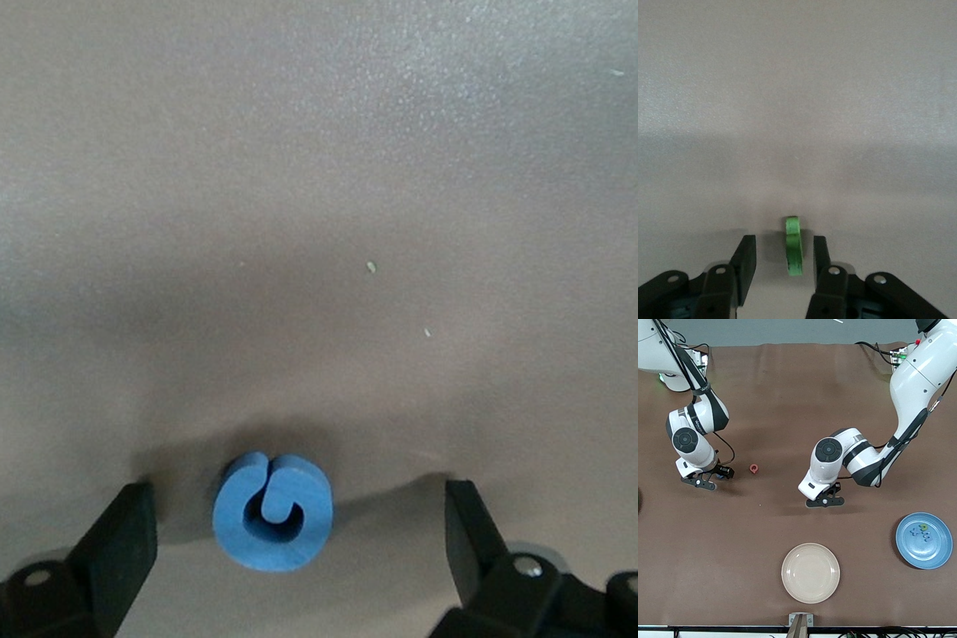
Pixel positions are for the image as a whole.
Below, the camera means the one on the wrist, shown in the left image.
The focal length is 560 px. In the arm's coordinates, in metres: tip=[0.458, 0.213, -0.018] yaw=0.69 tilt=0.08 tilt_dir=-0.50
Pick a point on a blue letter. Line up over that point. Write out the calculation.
Blue letter: at (272, 511)
Where the gripper would land: (300, 497)
Error right in the image ≈ -0.006 m
Error up in the image ≈ 0.009 m (as if seen from straight overhead; perspective puts the point's pixel below the landing spot)
Image right, in the arm's axes = (cos(yaw), sin(yaw)) = (cos(0.69), sin(0.69)) = (0.771, 0.637)
Image up, in the arm's axes = (-sin(yaw), cos(yaw)) = (-0.637, 0.771)
Move = error right × image right + error up × image up = -0.006 × (0.771, 0.637) + 0.009 × (-0.637, 0.771) = (-0.010, 0.003) m
New position = tip + move = (0.458, 0.213) + (-0.010, 0.003) = (0.448, 0.216) m
Length of the move = √((-0.010)² + 0.003²) = 0.010 m
Lined up to begin with (within 0.02 m)? 0.010 < 0.02, so yes
